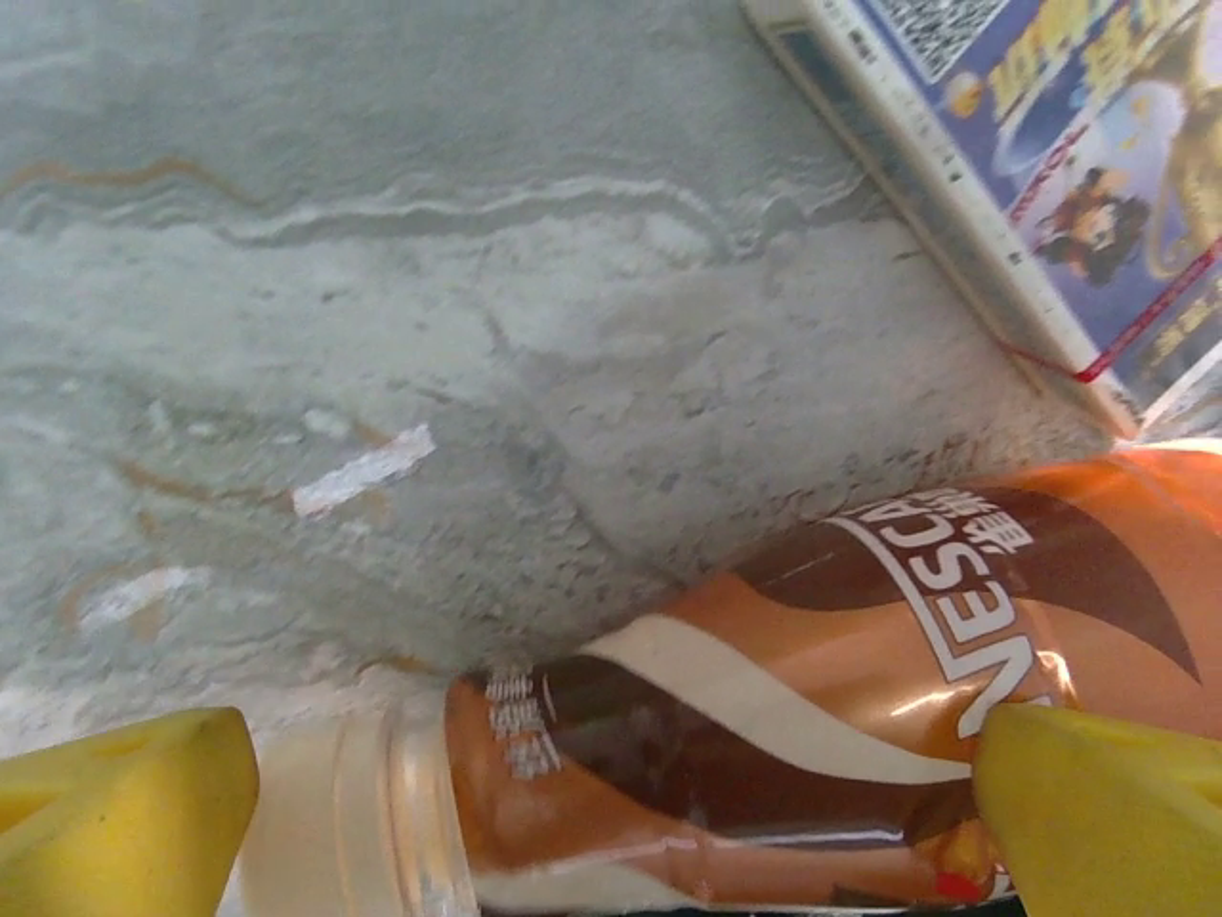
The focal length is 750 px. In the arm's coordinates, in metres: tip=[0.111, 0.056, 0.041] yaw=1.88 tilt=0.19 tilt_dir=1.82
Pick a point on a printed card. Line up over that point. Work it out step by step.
Printed card: pixel (1012, 134)
Going straight down, the gripper lands at: (619, 731)
Gap right in the image ~ 0.053 m
Gap up in the image ~ 0.068 m
Image right, in the arm's axes = (cos(yaw), sin(yaw)) = (cos(1.88), sin(1.88)) = (-0.304, 0.953)
Image up, in the arm's axes = (-sin(yaw), cos(yaw)) = (-0.953, -0.304)
Move = gap right * image right + gap up * image up = 0.053 * (-0.304, 0.953) + 0.068 * (-0.953, -0.304) = (-0.081, 0.030) m
Goal = tip + move = (0.111, 0.056) + (-0.081, 0.030) = (0.030, 0.086) m
Length of the move = sqrt((-0.081)**2 + 0.030**2) = 0.086 m
Lined up before moving (within 0.02 m)? 0.086 >= 0.02, so no
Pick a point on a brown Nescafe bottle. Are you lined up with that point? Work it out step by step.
Brown Nescafe bottle: pixel (802, 669)
Going straight down, the gripper lands at: (619, 731)
Gap right in the image ~ 0.023 m
Gap up in the image ~ 0.007 m
Image right, in the arm's axes = (cos(yaw), sin(yaw)) = (cos(1.88), sin(1.88)) = (-0.304, 0.953)
Image up, in the arm's axes = (-sin(yaw), cos(yaw)) = (-0.953, -0.304)
Move = gap right * image right + gap up * image up = 0.023 * (-0.304, 0.953) + 0.007 * (-0.953, -0.304) = (-0.014, 0.020) m
Goal = tip + move = (0.111, 0.056) + (-0.014, 0.020) = (0.097, 0.076) m
Length of the move = sqrt((-0.014)**2 + 0.020**2) = 0.024 m
Lined up (within 0.02 m)? 0.024 >= 0.02, so no
